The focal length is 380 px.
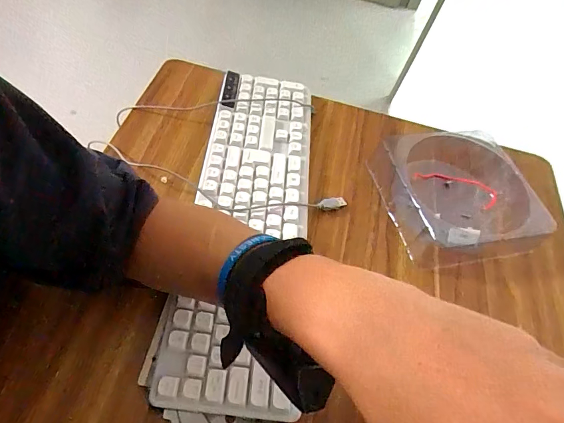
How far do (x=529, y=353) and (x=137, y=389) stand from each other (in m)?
0.287

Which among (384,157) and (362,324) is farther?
(384,157)

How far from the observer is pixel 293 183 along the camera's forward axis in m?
0.448

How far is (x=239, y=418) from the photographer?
32.2 centimetres

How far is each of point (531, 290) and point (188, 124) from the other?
479 mm

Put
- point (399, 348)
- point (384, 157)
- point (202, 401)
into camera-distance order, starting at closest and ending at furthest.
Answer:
point (399, 348) → point (202, 401) → point (384, 157)

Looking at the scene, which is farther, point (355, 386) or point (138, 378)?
point (138, 378)

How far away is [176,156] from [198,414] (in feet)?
1.181

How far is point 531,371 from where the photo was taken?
0.173 m

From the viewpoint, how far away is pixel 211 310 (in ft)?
1.151

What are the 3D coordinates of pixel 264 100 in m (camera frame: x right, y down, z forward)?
(-0.025, -0.153, 0.510)

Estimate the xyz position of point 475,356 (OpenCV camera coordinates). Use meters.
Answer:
(0.084, 0.063, 0.172)

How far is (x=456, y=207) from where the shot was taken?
0.498 m

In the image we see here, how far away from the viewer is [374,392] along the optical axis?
0.171 meters

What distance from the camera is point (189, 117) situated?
20.08 inches

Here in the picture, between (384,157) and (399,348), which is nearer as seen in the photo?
(399,348)

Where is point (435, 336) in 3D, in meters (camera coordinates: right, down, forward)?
(0.068, 0.055, 0.174)

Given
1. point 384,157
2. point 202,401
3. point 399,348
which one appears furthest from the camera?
point 384,157

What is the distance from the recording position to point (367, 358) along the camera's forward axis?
17.2 cm

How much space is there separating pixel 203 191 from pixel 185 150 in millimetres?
159

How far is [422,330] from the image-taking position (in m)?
0.175

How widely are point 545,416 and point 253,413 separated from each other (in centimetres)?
22.1

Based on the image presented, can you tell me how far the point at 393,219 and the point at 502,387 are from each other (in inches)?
12.35
